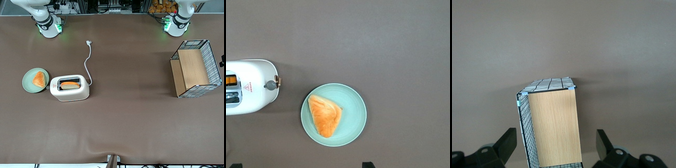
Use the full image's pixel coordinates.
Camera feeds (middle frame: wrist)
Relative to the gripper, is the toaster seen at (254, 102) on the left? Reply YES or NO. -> YES
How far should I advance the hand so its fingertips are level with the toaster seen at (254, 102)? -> Roughly 326 millimeters ahead of the tips.
